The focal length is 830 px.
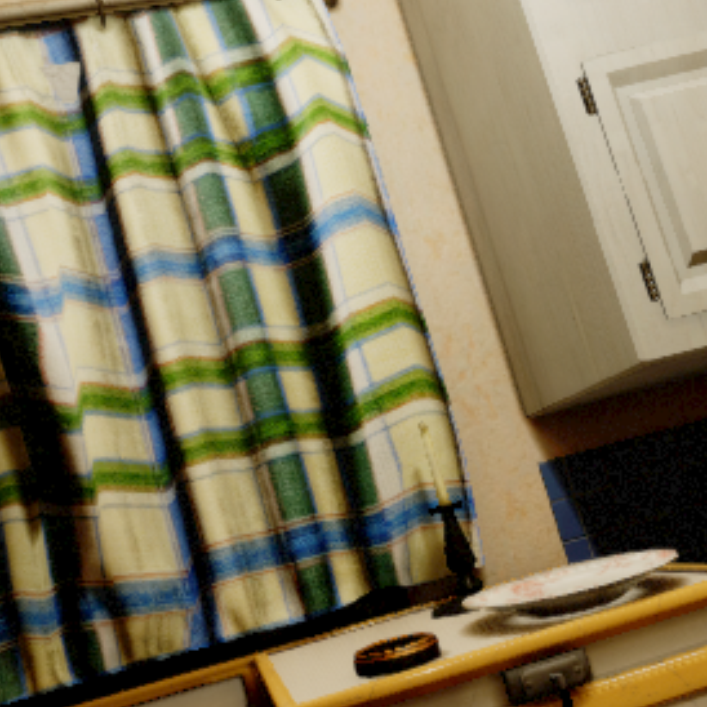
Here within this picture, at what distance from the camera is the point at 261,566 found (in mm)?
1485

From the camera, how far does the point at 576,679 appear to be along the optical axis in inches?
37.0

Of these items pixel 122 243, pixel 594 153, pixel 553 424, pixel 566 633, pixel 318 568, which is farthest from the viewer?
pixel 553 424

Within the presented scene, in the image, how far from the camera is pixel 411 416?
1.56 m

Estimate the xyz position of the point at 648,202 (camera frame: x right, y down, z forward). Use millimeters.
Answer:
(456, -230, 1315)

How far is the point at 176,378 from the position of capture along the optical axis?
60.0 inches

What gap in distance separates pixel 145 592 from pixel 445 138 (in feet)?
3.66

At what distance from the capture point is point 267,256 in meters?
1.66

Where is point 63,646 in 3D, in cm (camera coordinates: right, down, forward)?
(-50, 51, 139)

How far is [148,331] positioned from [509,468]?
77 cm

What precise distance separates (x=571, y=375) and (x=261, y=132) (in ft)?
2.51

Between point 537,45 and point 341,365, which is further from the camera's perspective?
point 341,365

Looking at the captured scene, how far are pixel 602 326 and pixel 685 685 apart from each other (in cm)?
58

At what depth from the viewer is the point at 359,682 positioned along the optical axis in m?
0.98

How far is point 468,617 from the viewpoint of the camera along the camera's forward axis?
4.20 ft

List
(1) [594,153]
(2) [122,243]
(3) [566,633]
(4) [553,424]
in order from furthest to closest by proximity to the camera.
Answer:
1. (4) [553,424]
2. (2) [122,243]
3. (1) [594,153]
4. (3) [566,633]

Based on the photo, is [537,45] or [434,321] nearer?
[537,45]

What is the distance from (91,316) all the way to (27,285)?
128 millimetres

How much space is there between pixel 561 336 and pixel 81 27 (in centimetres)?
113

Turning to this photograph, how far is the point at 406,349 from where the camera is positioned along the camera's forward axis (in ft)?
5.22

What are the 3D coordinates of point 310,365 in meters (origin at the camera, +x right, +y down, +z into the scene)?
(-0.09, 0.03, 1.62)

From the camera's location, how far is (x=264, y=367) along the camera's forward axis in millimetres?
1556
